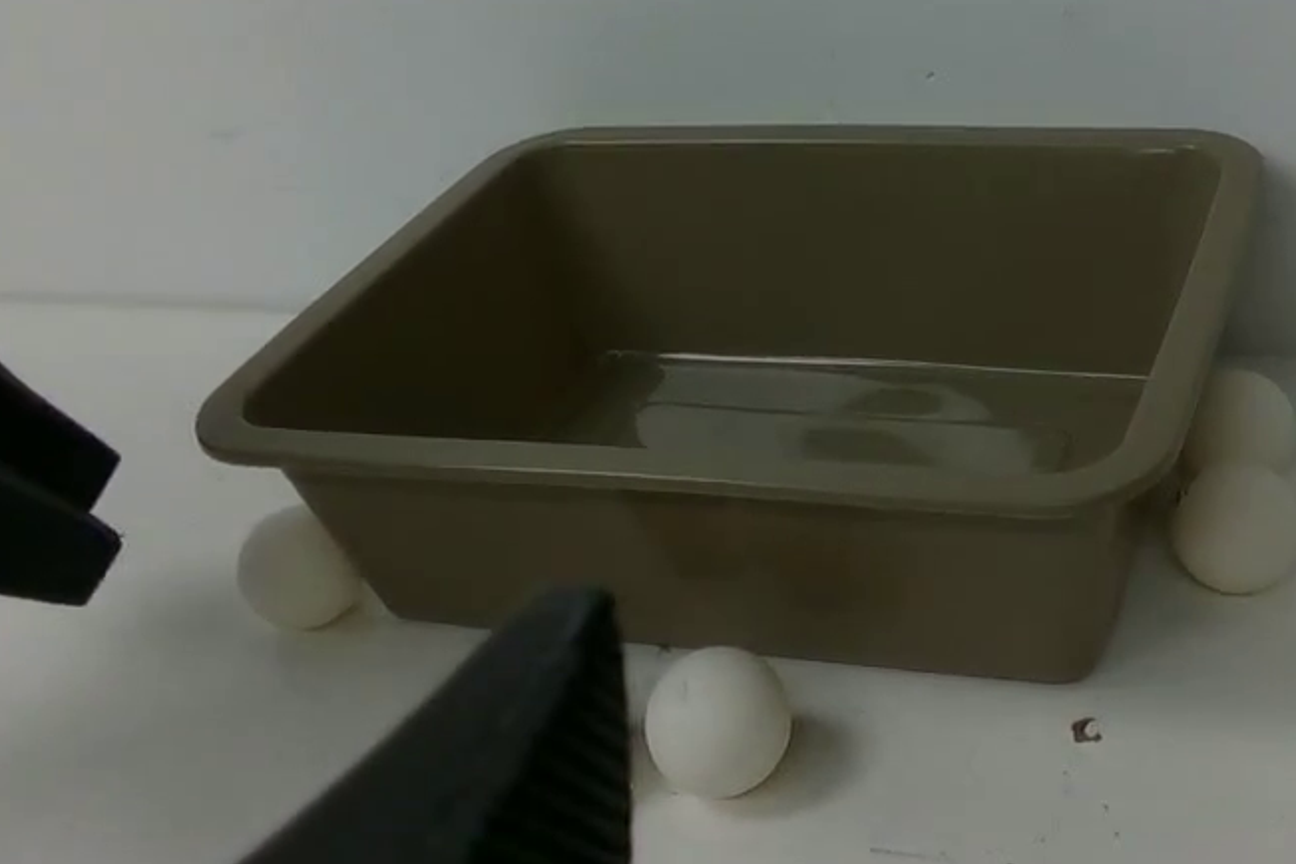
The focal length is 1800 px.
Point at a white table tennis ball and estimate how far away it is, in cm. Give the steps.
Location: (715, 725)
Opposite edges: (717, 648), (717, 797)
Span in pixels = 797 − 648 = 149 px
Real span ≈ 4.0 cm
Distance = focal length × real span / span in pixels = 1800 × 4.0 / 149 = 48.3 cm
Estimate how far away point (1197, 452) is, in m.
0.587
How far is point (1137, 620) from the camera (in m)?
0.558
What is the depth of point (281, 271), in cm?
83.0
